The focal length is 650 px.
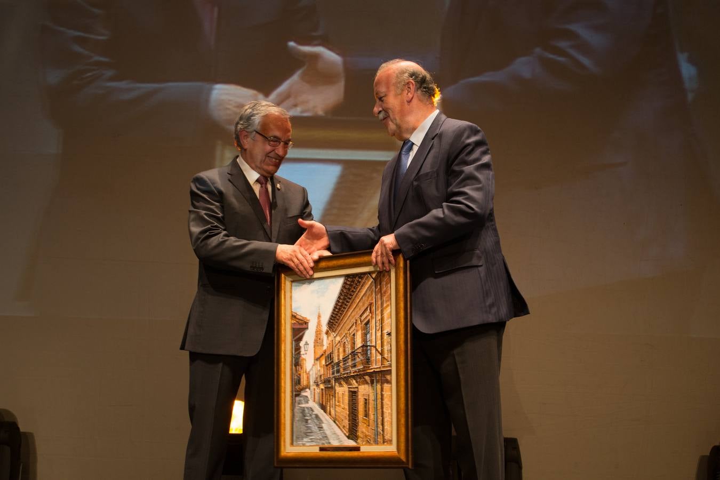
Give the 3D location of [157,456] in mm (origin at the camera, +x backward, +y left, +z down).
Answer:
(-3439, 1065, 1138)

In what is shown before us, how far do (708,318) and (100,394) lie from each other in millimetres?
3256

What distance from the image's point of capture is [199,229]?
7.95 feet

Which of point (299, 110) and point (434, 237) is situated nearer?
point (434, 237)

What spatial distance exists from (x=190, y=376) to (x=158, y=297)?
1193 mm

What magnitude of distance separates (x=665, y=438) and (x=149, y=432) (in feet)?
8.87

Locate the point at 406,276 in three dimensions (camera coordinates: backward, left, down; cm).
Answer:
(-214, -15, 12)

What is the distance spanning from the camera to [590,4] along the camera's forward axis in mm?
3664

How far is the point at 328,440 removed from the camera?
7.30 ft

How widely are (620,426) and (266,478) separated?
6.46 feet

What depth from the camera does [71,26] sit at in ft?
12.0

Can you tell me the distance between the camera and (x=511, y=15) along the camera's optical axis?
3.64 m

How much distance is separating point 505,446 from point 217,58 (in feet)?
8.32

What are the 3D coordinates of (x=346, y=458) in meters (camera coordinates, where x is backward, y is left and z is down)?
(-2.18, 0.05, 0.73)

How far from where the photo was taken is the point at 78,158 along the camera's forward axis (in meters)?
3.58

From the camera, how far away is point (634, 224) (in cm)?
354

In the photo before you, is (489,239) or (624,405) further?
(624,405)

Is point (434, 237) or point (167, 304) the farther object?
point (167, 304)

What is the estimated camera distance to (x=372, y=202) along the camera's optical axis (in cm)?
355

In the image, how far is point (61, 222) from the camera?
354 centimetres

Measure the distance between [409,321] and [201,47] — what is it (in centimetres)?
228
